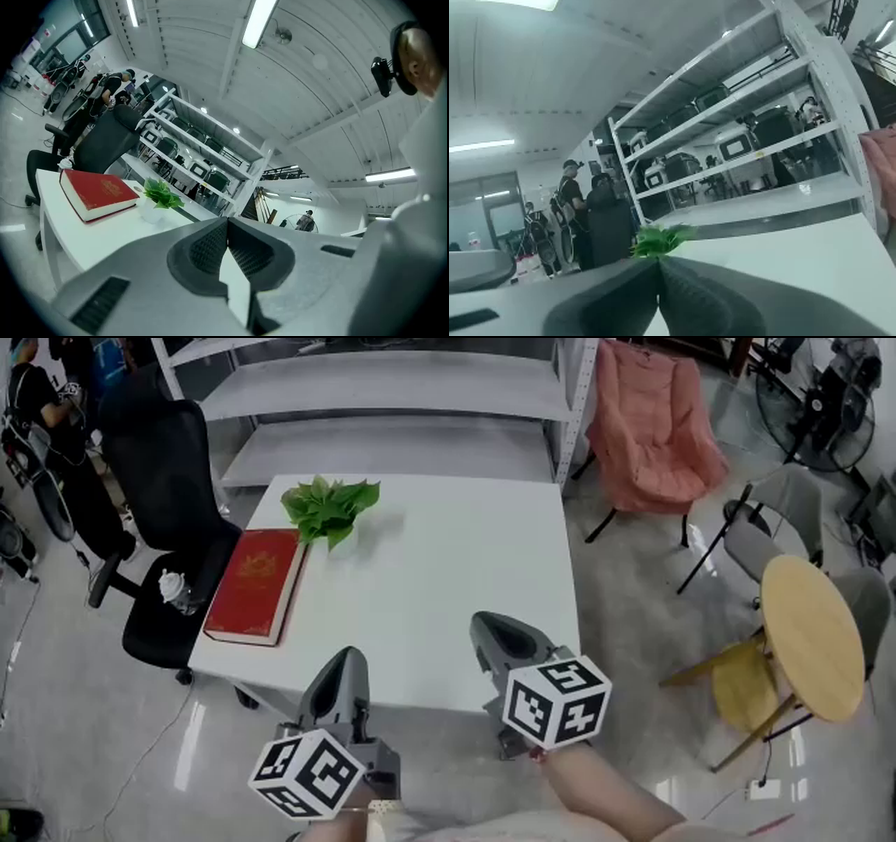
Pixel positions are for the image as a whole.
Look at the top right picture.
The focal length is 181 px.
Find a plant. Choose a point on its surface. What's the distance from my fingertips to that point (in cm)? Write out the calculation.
Where the fingertips would meet: pixel (646, 253), depth ≈ 10.7 cm
Plant: pixel (661, 238), depth ≈ 45.5 cm
Ahead = object depth - fingertip depth = 45.5 - 10.7 = 34.8 cm
Right of the fingertips ≈ 1.7 cm
Down from the fingertips ≈ 13.0 cm
Distance = √(ahead² + right² + down²) = √(34.8² + 1.7² + 13.0²) = 37.2 cm
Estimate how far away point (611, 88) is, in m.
2.842
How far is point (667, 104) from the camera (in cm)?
188.4
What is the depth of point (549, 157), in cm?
432.1
